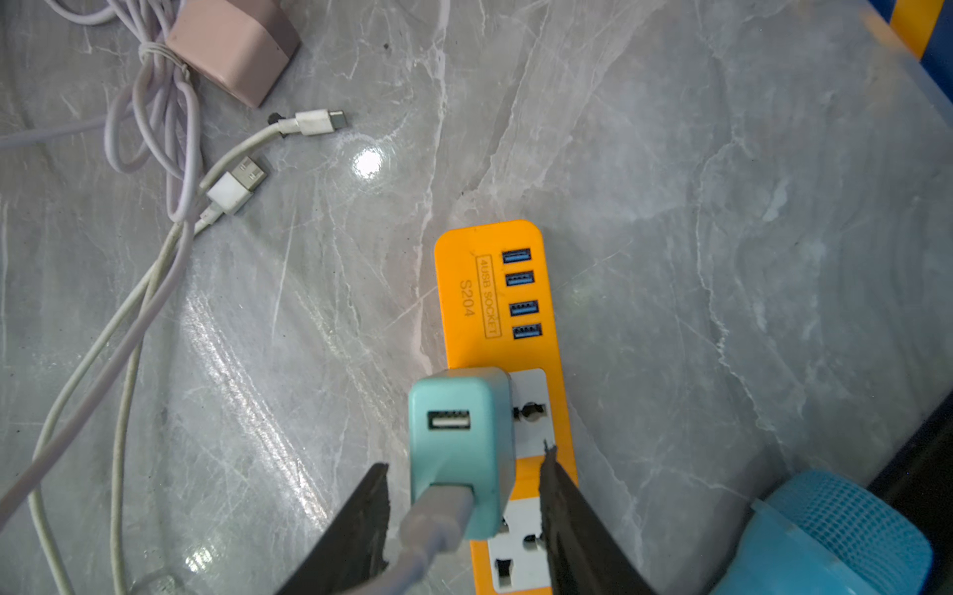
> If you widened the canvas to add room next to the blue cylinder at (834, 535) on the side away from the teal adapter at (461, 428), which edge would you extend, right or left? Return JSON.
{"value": "right"}
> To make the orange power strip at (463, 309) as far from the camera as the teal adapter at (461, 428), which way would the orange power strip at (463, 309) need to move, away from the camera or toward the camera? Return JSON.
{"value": "toward the camera"}
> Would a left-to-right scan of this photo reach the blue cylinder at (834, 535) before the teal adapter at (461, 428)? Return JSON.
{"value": "no"}
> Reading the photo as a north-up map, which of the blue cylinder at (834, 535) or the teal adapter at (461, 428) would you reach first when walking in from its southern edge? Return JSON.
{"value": "the blue cylinder"}
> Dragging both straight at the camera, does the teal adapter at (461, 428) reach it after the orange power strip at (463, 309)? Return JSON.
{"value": "no"}
